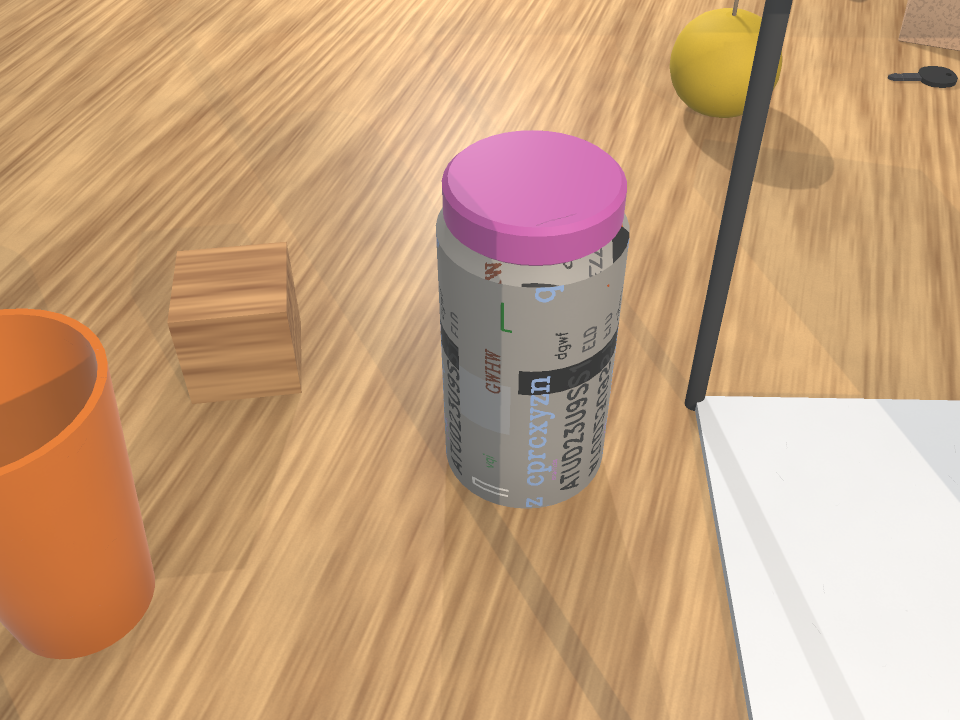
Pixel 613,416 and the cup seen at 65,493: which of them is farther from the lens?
pixel 613,416
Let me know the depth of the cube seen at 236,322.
around 410 millimetres
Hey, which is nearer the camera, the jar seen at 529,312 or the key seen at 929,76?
the jar
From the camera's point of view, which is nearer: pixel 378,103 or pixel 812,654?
pixel 812,654
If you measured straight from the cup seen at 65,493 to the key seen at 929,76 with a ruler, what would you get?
around 595 millimetres
